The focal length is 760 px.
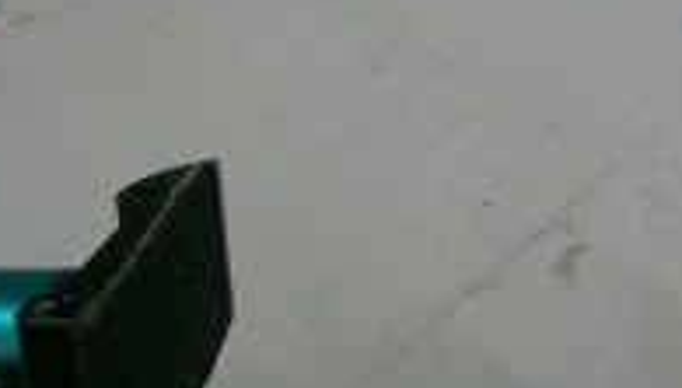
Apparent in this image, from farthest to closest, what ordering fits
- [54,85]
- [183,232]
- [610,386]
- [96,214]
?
[54,85], [96,214], [610,386], [183,232]

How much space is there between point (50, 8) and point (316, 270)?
0.155 metres

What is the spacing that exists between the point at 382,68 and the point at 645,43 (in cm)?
7.6

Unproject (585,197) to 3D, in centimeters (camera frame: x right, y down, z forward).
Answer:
(5.8, 0.1, 17.5)

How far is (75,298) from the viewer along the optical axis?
0.238 ft

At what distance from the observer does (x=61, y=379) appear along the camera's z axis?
0.228 feet

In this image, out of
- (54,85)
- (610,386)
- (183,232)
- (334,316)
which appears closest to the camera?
(183,232)

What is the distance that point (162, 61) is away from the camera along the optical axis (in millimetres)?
237

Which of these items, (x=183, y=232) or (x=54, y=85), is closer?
(x=183, y=232)

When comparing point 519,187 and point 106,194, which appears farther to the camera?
point 106,194

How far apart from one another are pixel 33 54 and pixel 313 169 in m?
0.113

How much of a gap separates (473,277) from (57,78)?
0.147 meters

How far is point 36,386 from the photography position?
7.0 centimetres

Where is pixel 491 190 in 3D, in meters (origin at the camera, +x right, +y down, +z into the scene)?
(0.037, -0.001, 0.181)

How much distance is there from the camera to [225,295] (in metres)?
0.108

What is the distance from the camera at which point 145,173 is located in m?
0.204

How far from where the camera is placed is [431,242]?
0.173 metres

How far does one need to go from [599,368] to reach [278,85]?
0.121 m

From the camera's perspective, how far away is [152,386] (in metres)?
0.081

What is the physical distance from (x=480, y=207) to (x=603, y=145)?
3.7 cm

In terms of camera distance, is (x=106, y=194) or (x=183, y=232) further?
(x=106, y=194)

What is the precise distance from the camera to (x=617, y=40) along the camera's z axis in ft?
0.696

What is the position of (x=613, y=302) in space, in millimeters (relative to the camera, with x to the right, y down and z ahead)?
(57, 23, 154)
